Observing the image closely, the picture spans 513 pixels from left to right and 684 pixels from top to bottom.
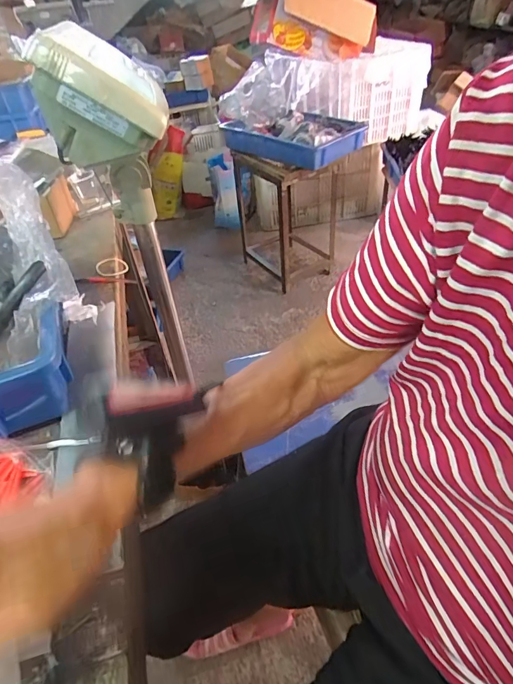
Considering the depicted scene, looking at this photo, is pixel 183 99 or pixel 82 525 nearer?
pixel 82 525

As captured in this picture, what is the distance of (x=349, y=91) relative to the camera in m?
1.488

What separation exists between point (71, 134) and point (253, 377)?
0.416 metres

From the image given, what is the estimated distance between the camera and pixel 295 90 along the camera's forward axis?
5.612ft

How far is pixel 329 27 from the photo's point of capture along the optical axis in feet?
5.414

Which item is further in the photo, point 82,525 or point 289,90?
point 289,90

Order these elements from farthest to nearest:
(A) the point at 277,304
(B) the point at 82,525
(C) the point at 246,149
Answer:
(A) the point at 277,304 → (C) the point at 246,149 → (B) the point at 82,525

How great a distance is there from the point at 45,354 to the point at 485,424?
0.336 metres

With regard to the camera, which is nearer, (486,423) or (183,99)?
(486,423)

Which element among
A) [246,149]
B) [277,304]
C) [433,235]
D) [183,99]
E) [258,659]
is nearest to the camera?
[433,235]

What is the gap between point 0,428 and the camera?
0.373 m

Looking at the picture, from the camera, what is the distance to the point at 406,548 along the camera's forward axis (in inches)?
12.32

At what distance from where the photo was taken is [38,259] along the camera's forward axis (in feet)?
1.509

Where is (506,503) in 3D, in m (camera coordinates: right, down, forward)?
(0.136, 0.088, 0.232)

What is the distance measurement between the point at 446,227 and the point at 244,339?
124.5 cm

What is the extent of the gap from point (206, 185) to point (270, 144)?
0.963m

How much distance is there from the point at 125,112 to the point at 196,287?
4.044 feet

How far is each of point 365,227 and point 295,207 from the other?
1.090ft

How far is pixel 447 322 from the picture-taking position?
0.828 ft

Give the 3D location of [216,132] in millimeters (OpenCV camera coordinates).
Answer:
(-216, -1122, 2282)

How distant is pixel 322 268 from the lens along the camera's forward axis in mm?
1677

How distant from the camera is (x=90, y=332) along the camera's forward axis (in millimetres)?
504

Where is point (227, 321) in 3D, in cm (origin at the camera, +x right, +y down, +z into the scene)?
(-10.8, -7.5, 155.7)
